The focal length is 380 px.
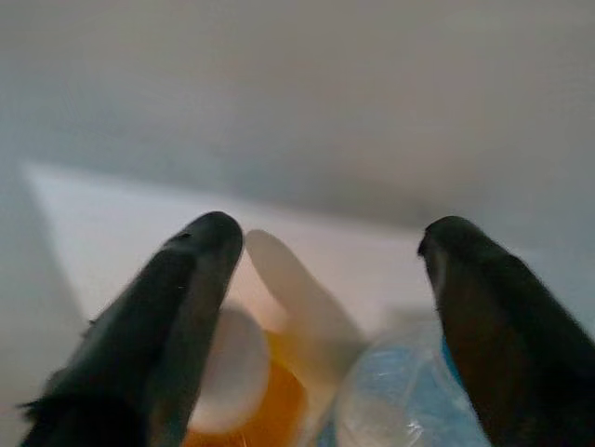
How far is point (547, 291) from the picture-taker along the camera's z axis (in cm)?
6.7

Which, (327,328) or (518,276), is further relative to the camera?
(327,328)

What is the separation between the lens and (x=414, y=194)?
3.89 inches

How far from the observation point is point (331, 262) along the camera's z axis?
0.118 metres

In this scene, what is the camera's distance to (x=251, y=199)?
109 millimetres

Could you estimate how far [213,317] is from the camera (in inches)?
3.41

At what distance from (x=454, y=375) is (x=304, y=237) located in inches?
2.13

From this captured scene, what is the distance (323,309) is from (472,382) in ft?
0.197

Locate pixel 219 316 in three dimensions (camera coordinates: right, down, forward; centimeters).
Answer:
(-1.9, 2.4, 9.3)

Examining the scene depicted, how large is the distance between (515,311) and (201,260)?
6.1 cm

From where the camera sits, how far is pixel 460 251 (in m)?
0.081

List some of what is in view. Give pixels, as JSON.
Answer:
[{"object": "clear blue-capped bottle", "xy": [401, 399]}, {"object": "white cap", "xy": [232, 372]}]

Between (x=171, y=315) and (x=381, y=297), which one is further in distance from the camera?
(x=381, y=297)

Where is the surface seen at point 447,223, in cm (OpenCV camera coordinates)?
(3.8, 0.1, 9.4)

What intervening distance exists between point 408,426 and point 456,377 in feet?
0.080

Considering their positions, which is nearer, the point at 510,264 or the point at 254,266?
the point at 510,264

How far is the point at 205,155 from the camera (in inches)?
4.05

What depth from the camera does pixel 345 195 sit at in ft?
0.345
